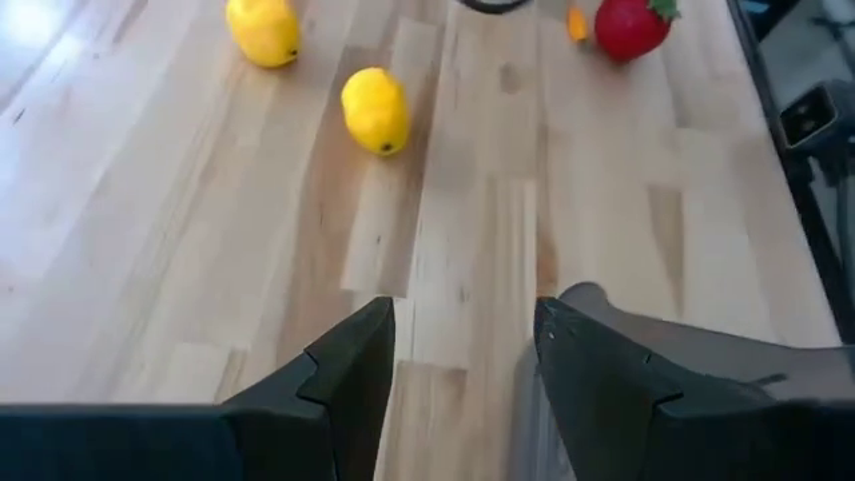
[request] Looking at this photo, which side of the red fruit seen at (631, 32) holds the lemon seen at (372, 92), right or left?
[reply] Left
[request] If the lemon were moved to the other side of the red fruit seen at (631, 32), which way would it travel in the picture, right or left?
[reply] Right
